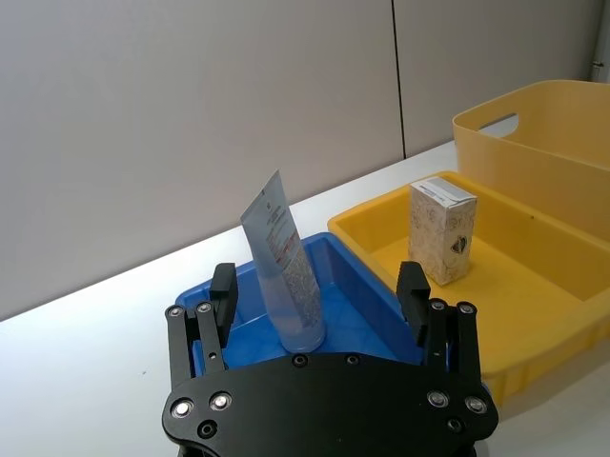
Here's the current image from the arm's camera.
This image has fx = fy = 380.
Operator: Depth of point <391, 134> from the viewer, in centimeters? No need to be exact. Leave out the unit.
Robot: 60
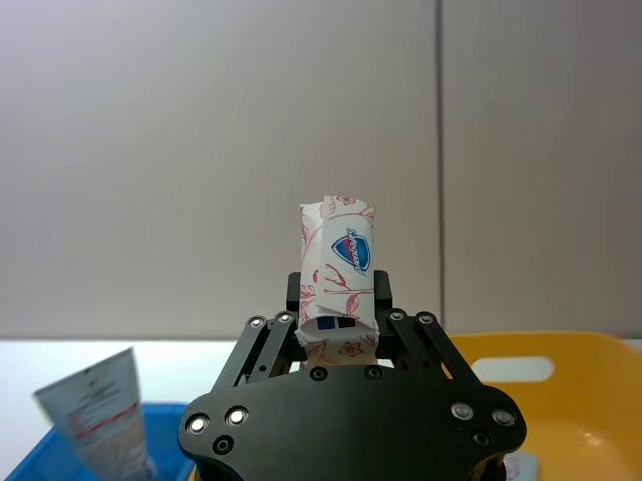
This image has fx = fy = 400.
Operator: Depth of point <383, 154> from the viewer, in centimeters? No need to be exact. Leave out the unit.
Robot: 44
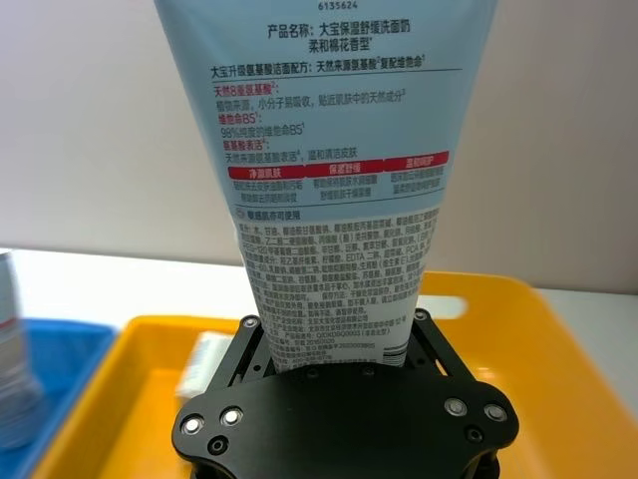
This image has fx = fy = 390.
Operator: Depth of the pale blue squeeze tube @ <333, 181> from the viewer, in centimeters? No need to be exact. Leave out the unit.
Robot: 9
